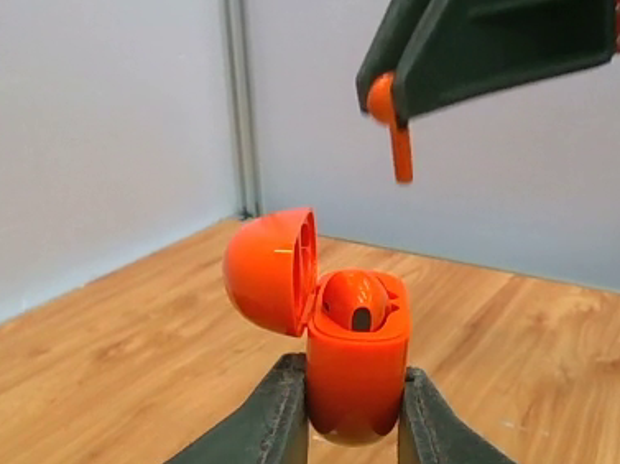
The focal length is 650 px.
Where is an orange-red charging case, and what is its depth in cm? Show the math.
Position in the image: (352, 318)
Edge pixels: (267, 216), (397, 414)
Size in the image = sqrt((397 - 267)^2 + (414 - 216)^2) = 237 px
True size ≈ 4.7 cm
Depth = focal length * true size / size in the image = 650 * 4.7 / 237 = 12.9 cm
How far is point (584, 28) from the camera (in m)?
0.21
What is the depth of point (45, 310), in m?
0.71
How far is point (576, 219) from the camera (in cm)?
81.8
